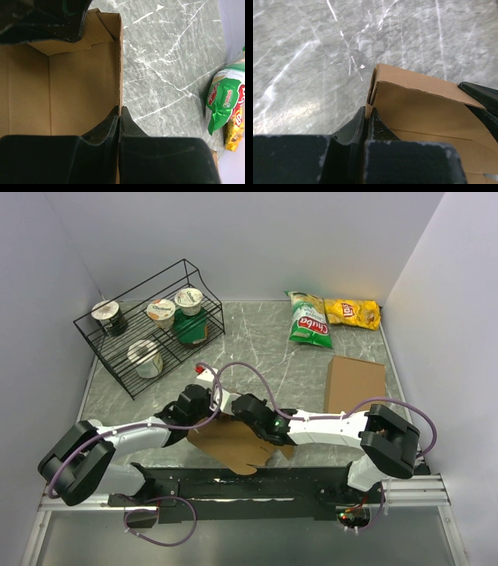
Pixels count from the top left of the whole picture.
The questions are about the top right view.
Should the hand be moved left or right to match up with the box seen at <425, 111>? right
